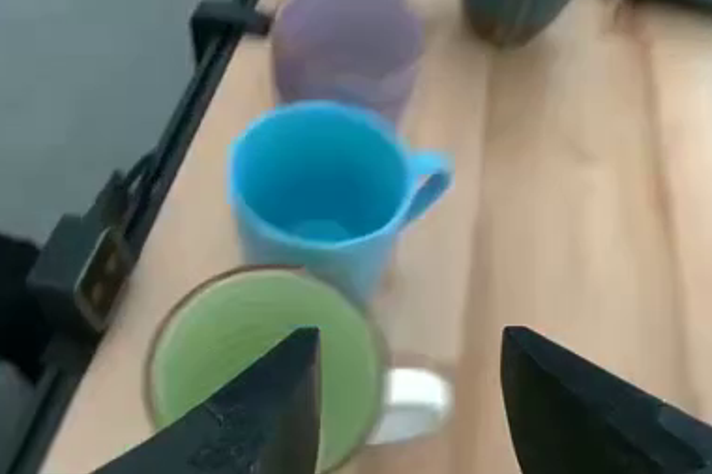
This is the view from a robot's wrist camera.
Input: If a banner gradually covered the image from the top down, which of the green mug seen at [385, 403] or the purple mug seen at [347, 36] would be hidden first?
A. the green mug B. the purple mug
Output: B
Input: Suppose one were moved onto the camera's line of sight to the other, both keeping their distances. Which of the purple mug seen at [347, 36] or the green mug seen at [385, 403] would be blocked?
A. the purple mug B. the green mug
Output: A
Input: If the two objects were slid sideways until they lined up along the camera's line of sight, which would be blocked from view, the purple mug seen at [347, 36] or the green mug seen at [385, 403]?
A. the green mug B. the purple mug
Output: B
